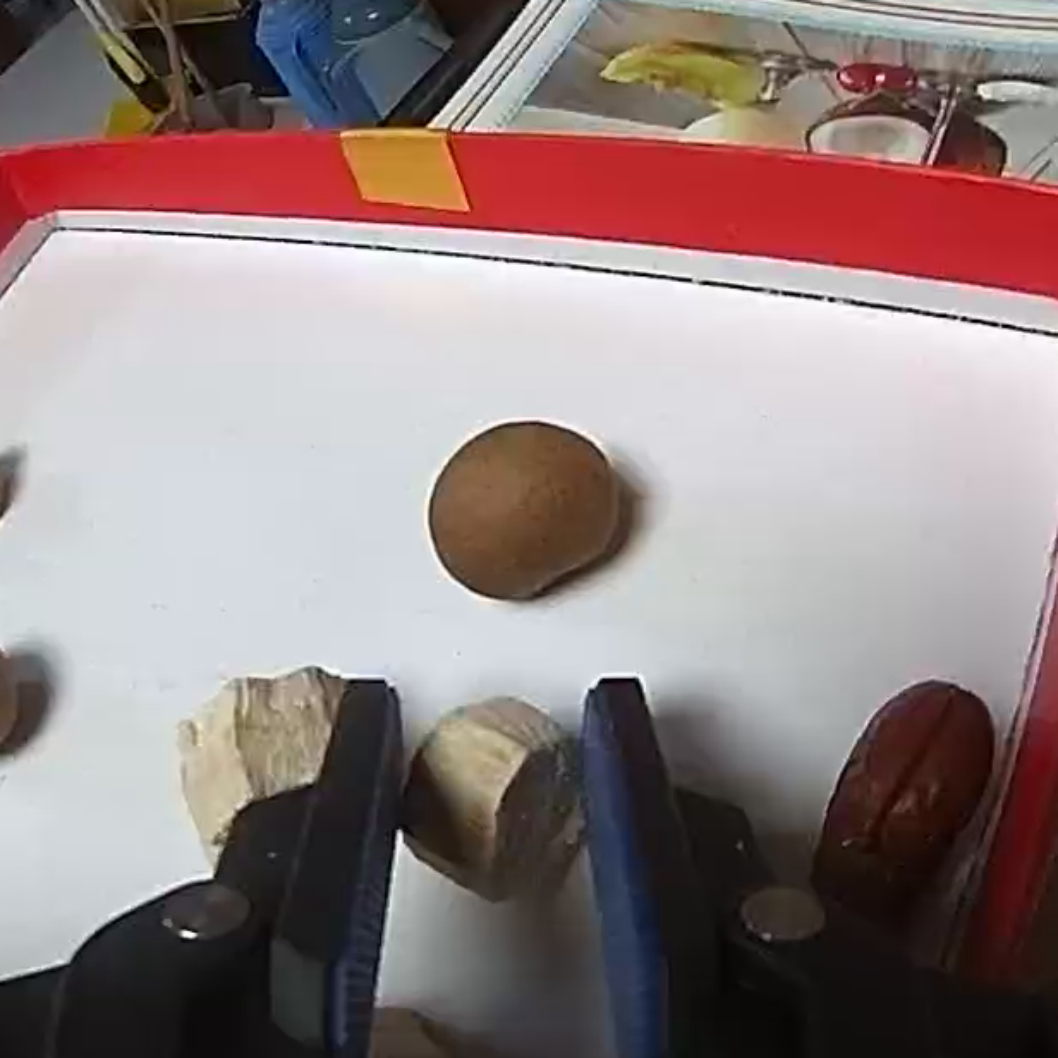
If I'm looking through this camera, how far away is the small tan rough-skinned fruit near (528, 500)?
Options: 13.8 centimetres | 3.4 centimetres | 5.4 centimetres | 8.6 centimetres
-> 13.8 centimetres
Before I pick it up, is the small tan rough-skinned fruit near (528, 500) wider than 4 centimetres?
Options: No | Yes
-> No
